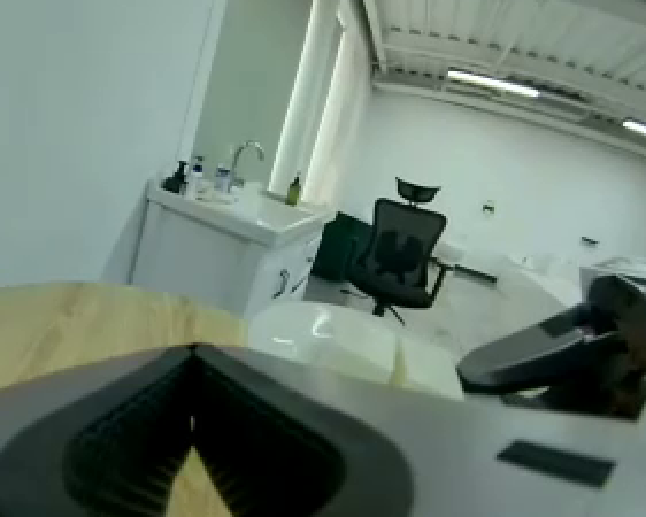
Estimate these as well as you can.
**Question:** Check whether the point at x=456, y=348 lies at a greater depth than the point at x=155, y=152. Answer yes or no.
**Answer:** yes

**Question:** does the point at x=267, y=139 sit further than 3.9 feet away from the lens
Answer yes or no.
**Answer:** yes

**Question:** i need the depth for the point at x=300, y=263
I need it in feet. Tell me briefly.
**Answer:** About 5.2 feet.

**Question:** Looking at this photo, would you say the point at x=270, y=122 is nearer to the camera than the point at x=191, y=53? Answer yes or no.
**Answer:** no

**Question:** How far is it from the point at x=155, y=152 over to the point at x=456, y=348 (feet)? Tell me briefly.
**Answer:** Around 8.7 feet.

